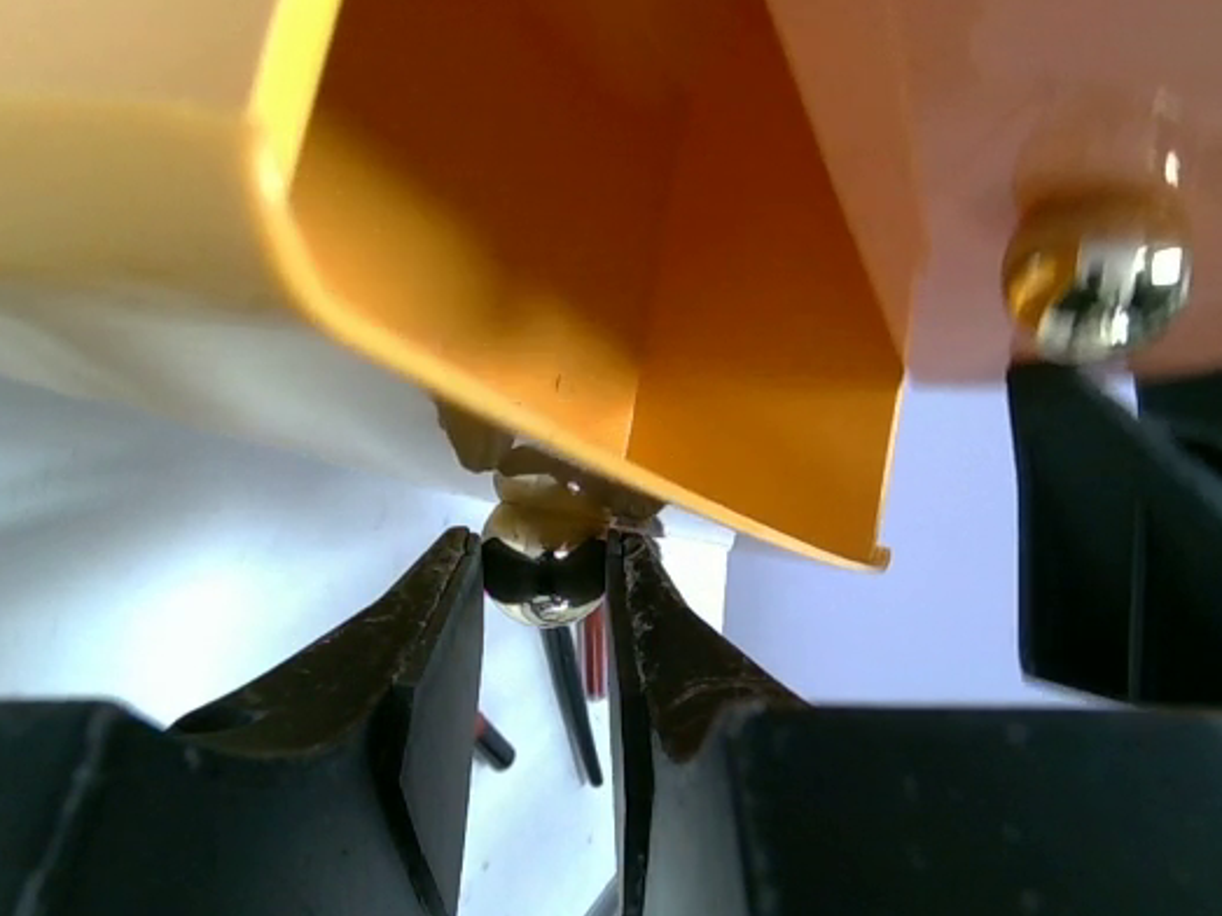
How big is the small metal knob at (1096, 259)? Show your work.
Physical size ≈ 2.3 cm
Endpoints: (1096, 188), (1096, 361)
Size in pixels = 361 - 188 = 173 px
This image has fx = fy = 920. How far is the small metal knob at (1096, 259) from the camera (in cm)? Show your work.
Depth = focal length * physical size / size in pixels = 920 * 2.3 / 173 = 12.2 cm
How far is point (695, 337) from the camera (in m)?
0.261
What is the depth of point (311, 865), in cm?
6.2
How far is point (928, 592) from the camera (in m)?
0.699
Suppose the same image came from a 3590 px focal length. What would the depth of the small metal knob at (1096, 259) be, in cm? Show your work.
Depth = focal length * physical size / size in pixels = 3590 * 2.3 / 173 = 47.7 cm
